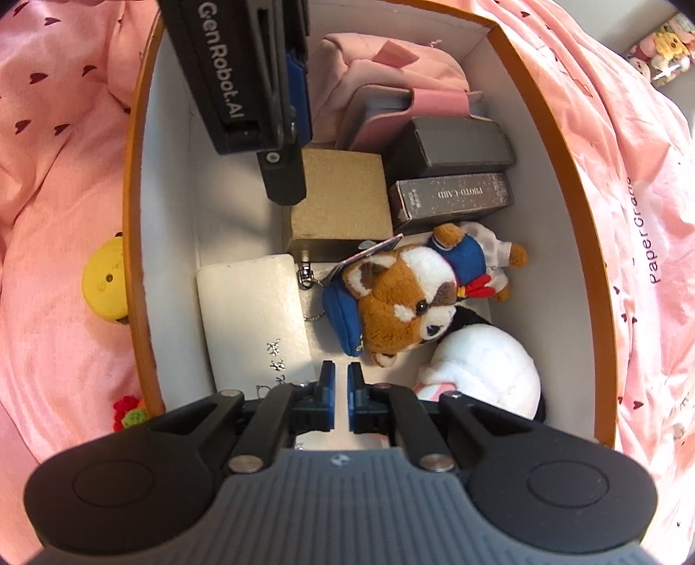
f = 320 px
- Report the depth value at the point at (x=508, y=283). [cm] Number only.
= 19.4
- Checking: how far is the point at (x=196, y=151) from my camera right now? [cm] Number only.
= 18.2
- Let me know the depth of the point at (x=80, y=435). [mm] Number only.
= 136
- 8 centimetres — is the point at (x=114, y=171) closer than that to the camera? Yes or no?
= No.
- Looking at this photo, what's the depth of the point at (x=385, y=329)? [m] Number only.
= 0.160
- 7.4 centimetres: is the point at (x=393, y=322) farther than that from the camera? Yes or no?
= Yes.
